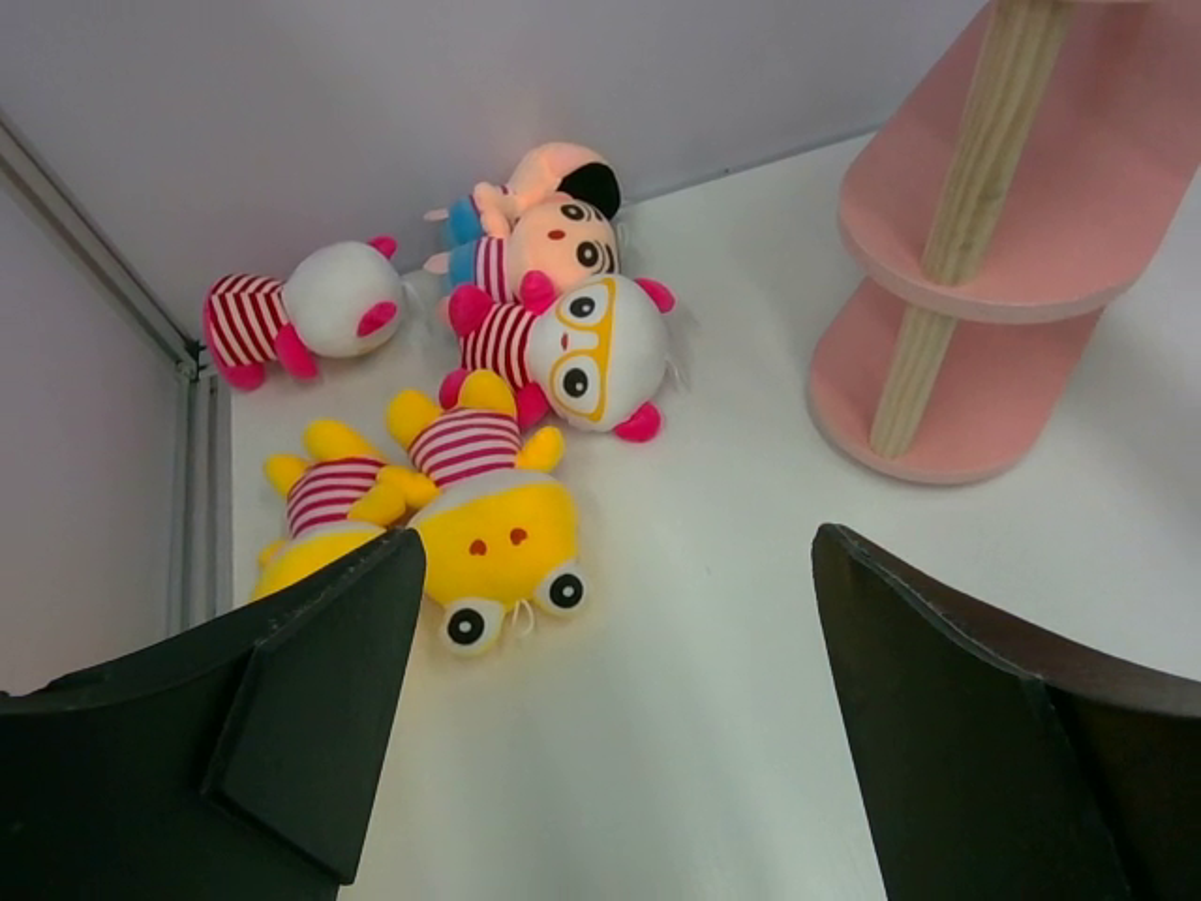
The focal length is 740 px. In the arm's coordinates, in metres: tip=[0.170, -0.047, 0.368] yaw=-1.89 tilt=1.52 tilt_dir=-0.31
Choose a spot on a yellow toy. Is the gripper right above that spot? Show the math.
Yellow toy: at (494, 524)
Where the gripper would land: (695, 846)
Offset right in the image ≈ -0.117 m
Offset up in the image ≈ 0.175 m
Image right, in the arm's axes = (cos(yaw), sin(yaw)) = (cos(-1.89), sin(-1.89)) = (-0.314, -0.949)
Image up, in the arm's axes = (-sin(yaw), cos(yaw)) = (0.949, -0.314)
Move = offset right · image right + offset up · image up = -0.117 · (-0.314, -0.949) + 0.175 · (0.949, -0.314) = (0.203, 0.056) m
New position = tip + move = (0.170, -0.047) + (0.203, 0.056) = (0.373, 0.009) m
Distance to move = √(0.203² + 0.056²) = 0.211 m
Lined up (within 0.02 m)? 0.211 ≥ 0.02, so no
